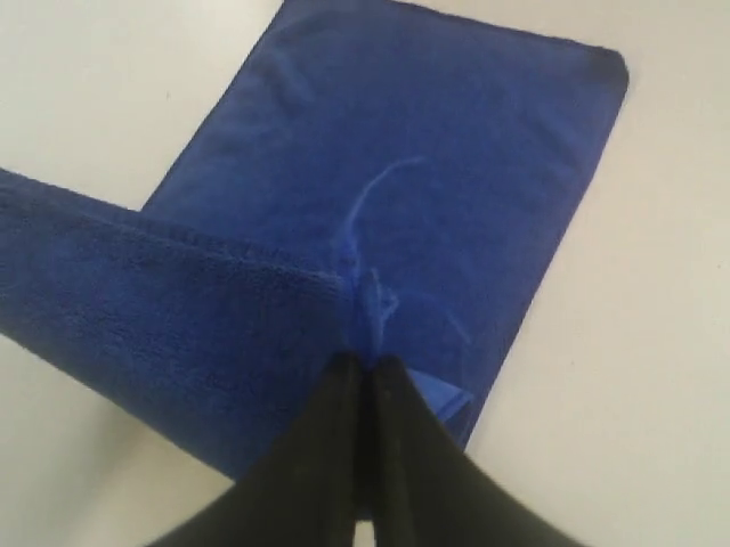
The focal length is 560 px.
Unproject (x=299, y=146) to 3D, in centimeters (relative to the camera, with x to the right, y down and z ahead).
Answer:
(-5.0, -8.1, 43.8)

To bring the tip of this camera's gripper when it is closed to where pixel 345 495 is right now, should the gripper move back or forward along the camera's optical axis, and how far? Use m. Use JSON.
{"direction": "back", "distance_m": 0.049}

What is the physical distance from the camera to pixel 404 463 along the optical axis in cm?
7.7

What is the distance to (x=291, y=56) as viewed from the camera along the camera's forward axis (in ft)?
1.56

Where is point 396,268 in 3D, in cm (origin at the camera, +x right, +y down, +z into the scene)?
(2.2, 1.2, 37.8)

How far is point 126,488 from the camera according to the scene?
0.36 m

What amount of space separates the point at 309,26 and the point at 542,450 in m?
0.38

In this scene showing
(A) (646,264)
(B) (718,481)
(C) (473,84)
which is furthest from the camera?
(C) (473,84)

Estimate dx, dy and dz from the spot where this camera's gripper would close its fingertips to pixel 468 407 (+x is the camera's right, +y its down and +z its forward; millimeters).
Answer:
(63, 63, 219)

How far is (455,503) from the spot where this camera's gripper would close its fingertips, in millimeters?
54

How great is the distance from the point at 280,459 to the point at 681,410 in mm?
315

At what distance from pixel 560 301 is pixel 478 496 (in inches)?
12.04

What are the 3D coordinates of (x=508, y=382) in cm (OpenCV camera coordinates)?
(8.8, 8.0, 34.3)

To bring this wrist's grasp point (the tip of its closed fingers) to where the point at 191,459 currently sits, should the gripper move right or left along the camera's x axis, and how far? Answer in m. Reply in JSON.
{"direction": "left", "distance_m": 0.109}

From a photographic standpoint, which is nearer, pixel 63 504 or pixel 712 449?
pixel 712 449

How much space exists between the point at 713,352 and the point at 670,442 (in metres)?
0.06

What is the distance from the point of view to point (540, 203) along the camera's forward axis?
1.252 ft

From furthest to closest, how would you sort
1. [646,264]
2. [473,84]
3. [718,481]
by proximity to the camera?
[473,84] > [646,264] > [718,481]

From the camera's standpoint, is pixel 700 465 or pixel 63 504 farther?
pixel 63 504

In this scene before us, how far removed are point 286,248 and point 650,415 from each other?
251mm

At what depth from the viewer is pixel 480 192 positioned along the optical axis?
39.2cm

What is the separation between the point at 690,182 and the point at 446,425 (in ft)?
0.73

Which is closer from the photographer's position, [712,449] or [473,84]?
[712,449]

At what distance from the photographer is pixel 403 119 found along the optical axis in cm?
42.9

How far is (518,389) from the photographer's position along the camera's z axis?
34.0cm

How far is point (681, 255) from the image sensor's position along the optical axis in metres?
0.35

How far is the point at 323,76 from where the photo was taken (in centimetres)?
46.0
